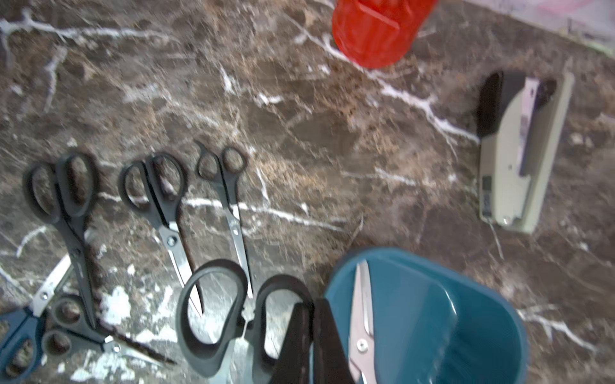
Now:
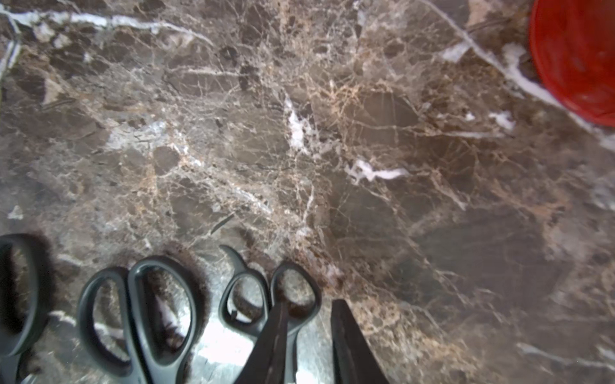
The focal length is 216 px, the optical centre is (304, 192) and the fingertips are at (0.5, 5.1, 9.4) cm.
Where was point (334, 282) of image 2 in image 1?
[253, 156]
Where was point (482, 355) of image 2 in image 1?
[326, 180]
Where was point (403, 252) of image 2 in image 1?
[285, 136]
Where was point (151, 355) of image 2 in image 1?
[161, 201]
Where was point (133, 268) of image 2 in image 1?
[147, 159]
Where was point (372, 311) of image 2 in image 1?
[273, 167]
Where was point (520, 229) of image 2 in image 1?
[337, 119]
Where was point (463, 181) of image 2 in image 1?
[310, 99]
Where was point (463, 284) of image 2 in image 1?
[314, 148]
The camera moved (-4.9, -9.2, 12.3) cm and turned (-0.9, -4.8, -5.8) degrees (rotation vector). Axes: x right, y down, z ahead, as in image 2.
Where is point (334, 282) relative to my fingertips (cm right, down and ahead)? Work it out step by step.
In image 1: (253, 156)
Lens distortion: small, but non-square pixels can throw off triangulation
Depth by eye ≈ 11.9 cm
Right of the camera ≈ 1.6 cm
Down from the camera ≈ 4.6 cm
Offset = (right, down, depth) - fingertips = (1.6, 4.6, 11.9) - (0.5, 5.1, 9.4) = (1.1, -0.5, 2.5) cm
Is that point where the fingertips would close? no
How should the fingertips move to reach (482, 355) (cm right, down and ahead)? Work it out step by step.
In image 1: (326, 180)
Lens distortion: small
Without the rotation = (326, 180) rotated by (0.9, 4.8, 5.8) degrees = (346, 180)
Disparity in y = 180 - 355 = -175 px
Pixels from centre = 180 - 192 = -12 px
Depth = (focal length * move down - pixels from centre * move ahead) / disparity = (216 * (-9.2) - (-12) * 12.3) / (-175) = (-1987.2 - (-147.6)) / (-175) = -1839.6 / (-175) = 10.5 cm
Right of the camera ≈ 8.7 cm
Down from the camera ≈ 7.4 cm
Offset = (right, down, depth) - fingertips = (8.7, 7.4, 10.5) - (0.5, 5.1, 9.4) = (8.2, 2.3, 1.1) cm
Is that point where the fingertips would close? no
